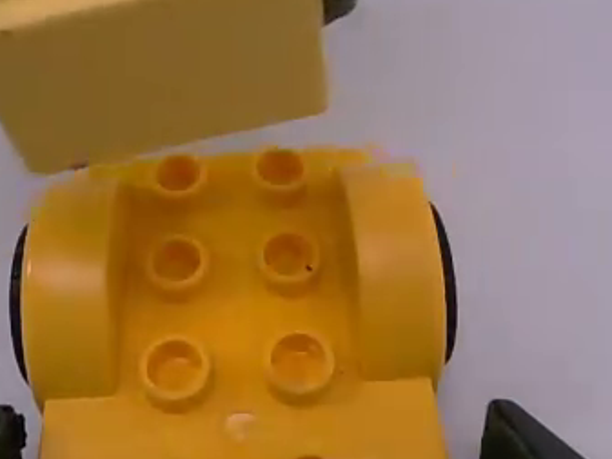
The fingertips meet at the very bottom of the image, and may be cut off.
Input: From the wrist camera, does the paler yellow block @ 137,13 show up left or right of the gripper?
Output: left
